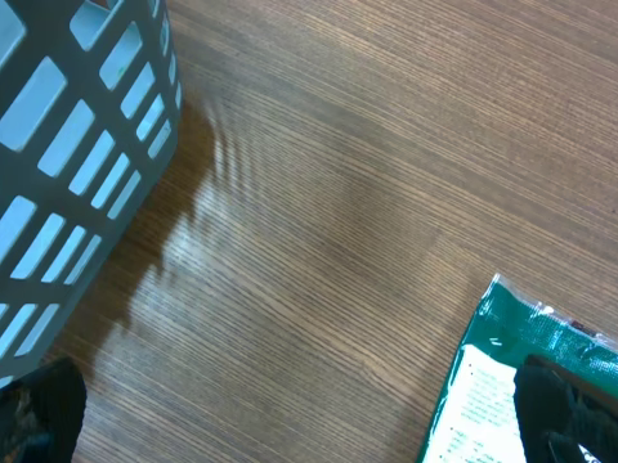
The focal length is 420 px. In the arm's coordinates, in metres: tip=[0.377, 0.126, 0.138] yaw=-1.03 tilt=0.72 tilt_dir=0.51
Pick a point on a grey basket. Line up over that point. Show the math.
Grey basket: at (36, 85)
Spot straight below the gripper: (293, 358)
Error right in the image ≈ -0.075 m
Error up in the image ≈ 0.078 m
Image right, in the arm's axes = (cos(yaw), sin(yaw)) = (cos(-1.03), sin(-1.03)) = (0.515, -0.857)
Image up, in the arm's axes = (-sin(yaw), cos(yaw)) = (0.857, 0.515)
Move = error right * image right + error up * image up = -0.075 * (0.515, -0.857) + 0.078 * (0.857, 0.515) = (0.028, 0.104) m
New position = tip + move = (0.377, 0.126) + (0.028, 0.104) = (0.405, 0.230) m
Distance to move = sqrt(0.028^2 + 0.104^2) = 0.108 m
Lined up to begin with (within 0.02 m)? 0.108 >= 0.02, so no
